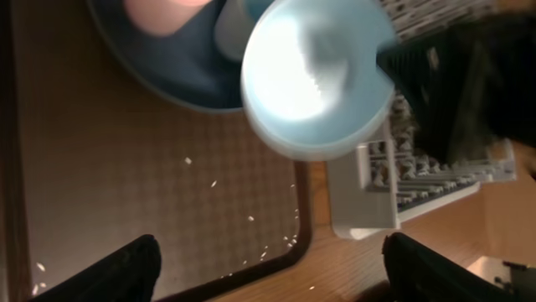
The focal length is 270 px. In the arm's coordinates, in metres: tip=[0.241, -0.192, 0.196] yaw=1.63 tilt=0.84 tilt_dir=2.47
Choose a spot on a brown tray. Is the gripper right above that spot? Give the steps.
Brown tray: at (114, 189)
Spot straight below the gripper: (141, 207)
Offset right in the picture ≈ -0.023 m
Offset up in the picture ≈ 0.017 m
Picture right, in the arm's axes = (cos(yaw), sin(yaw)) = (cos(1.63), sin(1.63)) = (-0.059, 0.998)
Picture up, in the arm's axes = (-sin(yaw), cos(yaw)) = (-0.998, -0.059)
Move = offset right × picture right + offset up × picture up = -0.023 × (-0.059, 0.998) + 0.017 × (-0.998, -0.059) = (-0.016, -0.024) m
Goal = tip + move = (0.241, -0.192) + (-0.016, -0.024) = (0.225, -0.216) m
Distance to move = √((-0.016)² + (-0.024)²) = 0.029 m
Lined up (within 0.02 m)? 0.029 ≥ 0.02, so no
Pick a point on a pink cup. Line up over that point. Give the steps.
Pink cup: at (159, 16)
Spot straight below the gripper: (141, 207)
Offset right in the picture ≈ -0.007 m (measured parallel to the ground, though from here the point appears right of the landing spot)
Offset up in the picture ≈ 0.164 m
Picture right, in the arm's axes = (cos(yaw), sin(yaw)) = (cos(1.63), sin(1.63)) = (-0.059, 0.998)
Picture up, in the arm's axes = (-sin(yaw), cos(yaw)) = (-0.998, -0.059)
Move = offset right × picture right + offset up × picture up = -0.007 × (-0.059, 0.998) + 0.164 × (-0.998, -0.059) = (-0.163, -0.017) m
Goal = tip + move = (0.241, -0.192) + (-0.163, -0.017) = (0.078, -0.209) m
Distance to move = √((-0.163)² + (-0.017)²) = 0.164 m
Lined up before moving (within 0.02 m)? 0.164 ≥ 0.02, so no
